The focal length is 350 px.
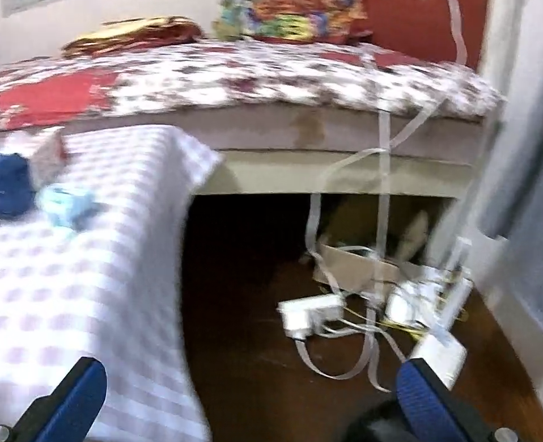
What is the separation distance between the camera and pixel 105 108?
1.802 feet

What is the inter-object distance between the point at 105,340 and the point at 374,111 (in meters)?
0.596

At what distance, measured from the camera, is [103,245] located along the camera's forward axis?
0.887 ft

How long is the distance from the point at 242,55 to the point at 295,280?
1.923ft

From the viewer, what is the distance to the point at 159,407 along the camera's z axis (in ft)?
0.709

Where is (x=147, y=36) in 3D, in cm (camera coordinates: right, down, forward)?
(-42.2, -66.5, 105.0)

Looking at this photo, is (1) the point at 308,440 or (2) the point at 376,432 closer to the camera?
(2) the point at 376,432

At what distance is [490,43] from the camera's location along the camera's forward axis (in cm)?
61.1

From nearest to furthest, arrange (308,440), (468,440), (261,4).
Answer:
(468,440)
(308,440)
(261,4)

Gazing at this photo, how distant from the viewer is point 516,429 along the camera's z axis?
1.654 ft

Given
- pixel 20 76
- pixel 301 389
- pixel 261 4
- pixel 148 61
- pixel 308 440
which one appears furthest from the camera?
pixel 261 4

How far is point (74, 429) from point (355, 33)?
1432 mm

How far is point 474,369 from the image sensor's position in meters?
0.646

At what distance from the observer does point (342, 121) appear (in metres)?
0.637

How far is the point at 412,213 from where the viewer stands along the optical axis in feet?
3.070

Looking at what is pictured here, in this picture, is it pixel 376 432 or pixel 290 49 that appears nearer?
pixel 376 432

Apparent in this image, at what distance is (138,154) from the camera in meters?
0.437

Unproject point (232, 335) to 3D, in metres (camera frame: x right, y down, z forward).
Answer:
(-0.084, 0.246, 0.722)

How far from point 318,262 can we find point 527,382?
582 mm

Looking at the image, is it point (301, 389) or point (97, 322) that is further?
point (301, 389)

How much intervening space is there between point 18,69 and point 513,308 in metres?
1.916

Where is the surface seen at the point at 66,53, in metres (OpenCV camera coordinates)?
(-0.752, -0.657, 1.037)

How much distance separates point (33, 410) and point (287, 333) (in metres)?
0.705
